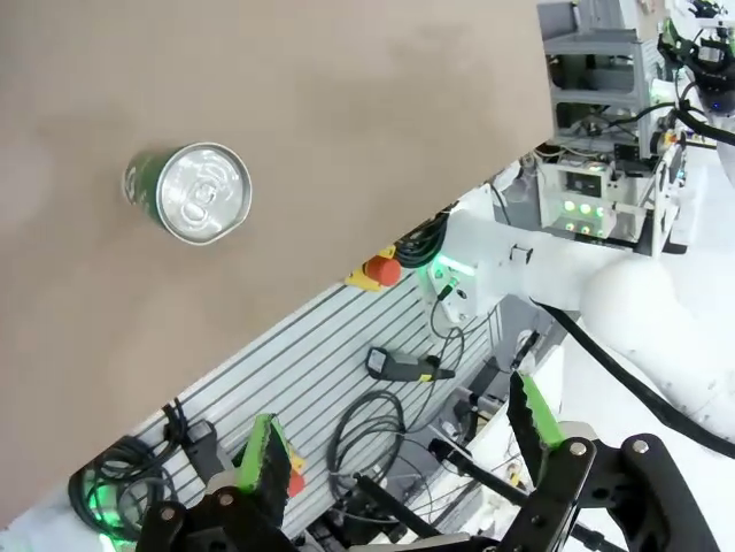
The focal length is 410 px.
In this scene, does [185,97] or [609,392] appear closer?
[185,97]

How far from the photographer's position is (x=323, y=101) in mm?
364

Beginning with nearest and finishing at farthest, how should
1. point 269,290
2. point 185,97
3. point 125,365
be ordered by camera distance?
point 185,97 → point 125,365 → point 269,290

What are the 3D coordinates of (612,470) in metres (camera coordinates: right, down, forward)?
(0.064, 0.047, 0.093)

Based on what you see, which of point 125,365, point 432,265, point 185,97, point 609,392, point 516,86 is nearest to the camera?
point 185,97

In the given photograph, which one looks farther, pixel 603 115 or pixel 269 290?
pixel 603 115

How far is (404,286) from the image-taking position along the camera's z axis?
725mm

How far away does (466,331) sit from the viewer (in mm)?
891

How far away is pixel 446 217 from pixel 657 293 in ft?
1.225

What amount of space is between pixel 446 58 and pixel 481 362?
0.726 meters

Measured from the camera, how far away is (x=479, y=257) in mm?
677

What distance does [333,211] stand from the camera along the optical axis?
0.413 metres

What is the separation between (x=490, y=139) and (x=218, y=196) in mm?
468

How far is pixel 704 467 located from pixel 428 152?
268.5 cm

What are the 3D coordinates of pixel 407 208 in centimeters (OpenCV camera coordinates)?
(3.7, -10.4, 48.1)

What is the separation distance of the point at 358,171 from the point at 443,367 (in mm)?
567

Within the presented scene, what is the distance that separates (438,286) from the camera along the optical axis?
0.752 m

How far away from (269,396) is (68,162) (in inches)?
17.42

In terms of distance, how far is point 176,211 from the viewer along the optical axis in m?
0.186

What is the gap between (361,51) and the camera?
0.371 m

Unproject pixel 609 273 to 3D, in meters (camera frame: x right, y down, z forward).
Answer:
(0.303, -0.031, 0.482)

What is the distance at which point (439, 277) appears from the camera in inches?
29.08

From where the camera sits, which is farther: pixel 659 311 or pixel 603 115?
pixel 603 115
